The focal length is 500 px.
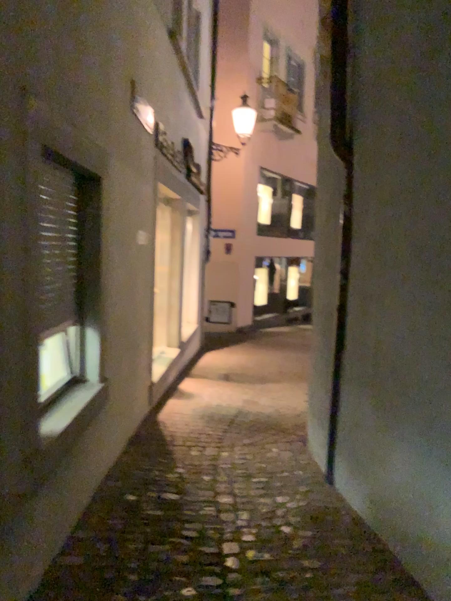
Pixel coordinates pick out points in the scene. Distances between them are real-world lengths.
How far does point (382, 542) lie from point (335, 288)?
1.39m

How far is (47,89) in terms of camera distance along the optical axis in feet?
6.48

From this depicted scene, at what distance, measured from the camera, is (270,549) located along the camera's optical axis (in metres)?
2.37

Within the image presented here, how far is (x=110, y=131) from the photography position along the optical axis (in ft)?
10.0

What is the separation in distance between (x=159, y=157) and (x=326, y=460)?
3.25 meters

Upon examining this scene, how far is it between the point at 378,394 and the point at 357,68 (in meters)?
1.72

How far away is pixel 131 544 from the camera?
2354 mm

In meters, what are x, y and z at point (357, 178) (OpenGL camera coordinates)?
(0.72, 0.63, -2.73)

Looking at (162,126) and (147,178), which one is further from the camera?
(162,126)

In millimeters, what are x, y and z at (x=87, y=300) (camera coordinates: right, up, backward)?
(-785, -38, -2861)

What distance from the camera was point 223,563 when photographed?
2.24m

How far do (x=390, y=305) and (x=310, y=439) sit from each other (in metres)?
1.30

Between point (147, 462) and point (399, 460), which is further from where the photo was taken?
point (147, 462)

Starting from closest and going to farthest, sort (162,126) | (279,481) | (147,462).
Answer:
(279,481), (147,462), (162,126)

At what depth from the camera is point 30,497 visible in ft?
6.23

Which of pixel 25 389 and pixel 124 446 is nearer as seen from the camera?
pixel 25 389

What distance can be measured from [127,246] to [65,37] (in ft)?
5.56

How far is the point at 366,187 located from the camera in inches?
102

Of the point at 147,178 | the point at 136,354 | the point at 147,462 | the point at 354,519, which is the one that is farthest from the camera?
the point at 147,178

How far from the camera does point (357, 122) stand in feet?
8.84

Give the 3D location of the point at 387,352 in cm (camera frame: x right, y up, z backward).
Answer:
(77, -28, -238)

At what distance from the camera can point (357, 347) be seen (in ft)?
9.00

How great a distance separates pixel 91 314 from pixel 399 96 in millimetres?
1965
